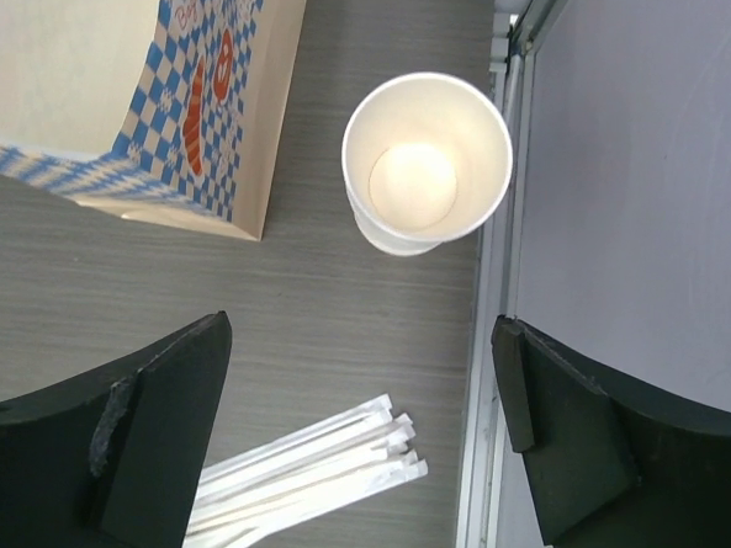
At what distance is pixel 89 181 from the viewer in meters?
0.308

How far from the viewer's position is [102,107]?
0.232 metres

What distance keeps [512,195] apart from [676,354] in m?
0.321

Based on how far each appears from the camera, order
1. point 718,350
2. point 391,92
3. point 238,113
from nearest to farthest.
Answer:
point 718,350, point 391,92, point 238,113

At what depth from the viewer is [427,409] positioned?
489 millimetres

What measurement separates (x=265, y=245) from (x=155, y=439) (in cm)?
41.7

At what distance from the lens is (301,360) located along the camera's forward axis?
49.5cm

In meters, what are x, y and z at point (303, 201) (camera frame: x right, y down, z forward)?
(-0.065, -0.077, 0.510)

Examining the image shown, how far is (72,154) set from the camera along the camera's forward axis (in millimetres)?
230

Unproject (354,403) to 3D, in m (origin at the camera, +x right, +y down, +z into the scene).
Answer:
(-0.011, 0.131, 0.490)

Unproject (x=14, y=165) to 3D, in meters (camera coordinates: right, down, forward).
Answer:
(-0.210, -0.065, 0.287)

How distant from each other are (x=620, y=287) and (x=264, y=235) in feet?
1.115

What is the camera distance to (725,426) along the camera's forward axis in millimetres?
66

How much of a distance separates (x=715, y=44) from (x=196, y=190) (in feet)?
1.008

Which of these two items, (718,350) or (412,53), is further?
(412,53)

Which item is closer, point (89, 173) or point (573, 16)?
point (89, 173)

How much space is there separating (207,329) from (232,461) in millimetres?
407

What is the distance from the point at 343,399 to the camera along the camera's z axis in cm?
49.1

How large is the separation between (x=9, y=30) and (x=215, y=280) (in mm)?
295

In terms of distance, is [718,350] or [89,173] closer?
[718,350]

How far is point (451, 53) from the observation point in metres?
0.522

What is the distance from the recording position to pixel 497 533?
1.566 feet

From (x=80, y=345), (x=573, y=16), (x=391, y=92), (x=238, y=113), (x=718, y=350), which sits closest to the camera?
(x=718, y=350)
